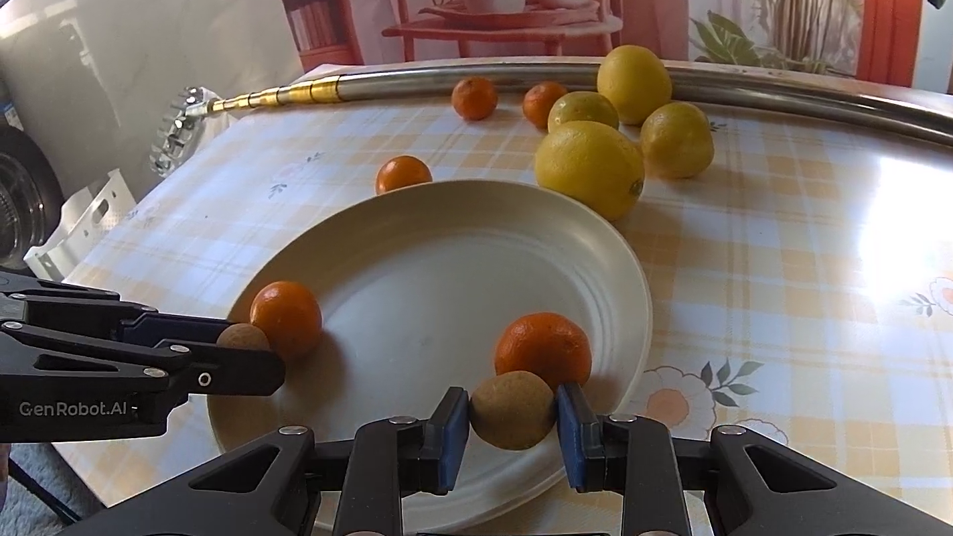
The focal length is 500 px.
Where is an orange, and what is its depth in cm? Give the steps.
Pixel: (548, 345)
Edge pixels: (501, 336), (591, 362)
Apparent size = √((591 − 501)² + (362 − 336)²) = 94 px
Real size ≈ 3.4 cm
Depth = focal length × real size / apparent size = 500 × 3.4 / 94 = 18.1 cm
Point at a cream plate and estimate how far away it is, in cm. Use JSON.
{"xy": [418, 279], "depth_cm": 25.6}
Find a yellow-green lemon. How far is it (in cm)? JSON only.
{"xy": [675, 137], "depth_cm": 27.5}
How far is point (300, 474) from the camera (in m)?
0.08
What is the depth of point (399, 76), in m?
0.45
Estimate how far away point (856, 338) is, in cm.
19.1
